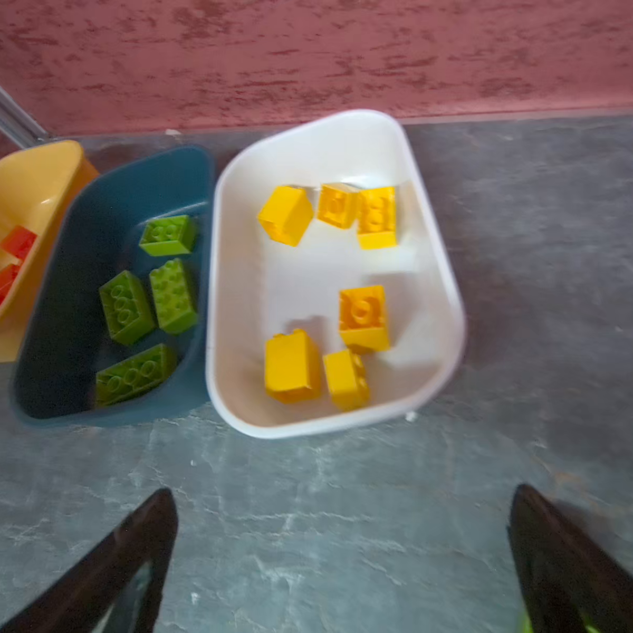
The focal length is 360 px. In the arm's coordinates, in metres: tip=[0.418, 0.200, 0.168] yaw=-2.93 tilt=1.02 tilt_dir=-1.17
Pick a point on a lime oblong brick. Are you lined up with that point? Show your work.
Lime oblong brick: at (124, 301)
Where the gripper would land, going straight down: (406, 519)
Offset right in the image ≈ -0.245 m
Offset up in the image ≈ 0.171 m
Image right, in the arm's axes = (cos(yaw), sin(yaw)) = (cos(-2.93), sin(-2.93)) = (-0.978, -0.210)
Image up, in the arm's axes = (-sin(yaw), cos(yaw)) = (0.210, -0.978)
Move = offset right * image right + offset up * image up = -0.245 * (-0.978, -0.210) + 0.171 * (0.210, -0.978) = (0.276, -0.116) m
Goal = tip + move = (0.418, 0.200) + (0.276, -0.116) = (0.694, 0.084) m
Distance to move = sqrt(0.276^2 + (-0.116)^2) = 0.299 m
Lined up (within 0.02 m)? 0.299 >= 0.02, so no
